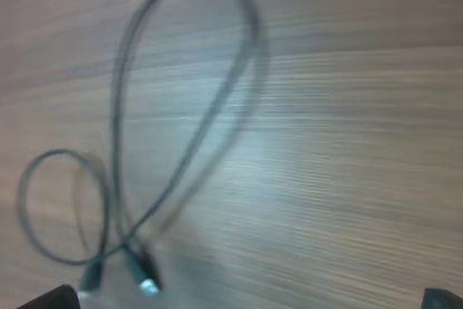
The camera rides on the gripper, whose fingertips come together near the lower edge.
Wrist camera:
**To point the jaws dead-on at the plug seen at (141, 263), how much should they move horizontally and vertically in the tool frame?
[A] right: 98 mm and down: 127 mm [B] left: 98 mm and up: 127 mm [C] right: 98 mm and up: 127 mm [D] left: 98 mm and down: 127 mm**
[D]

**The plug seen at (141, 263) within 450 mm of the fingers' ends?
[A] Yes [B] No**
[A]

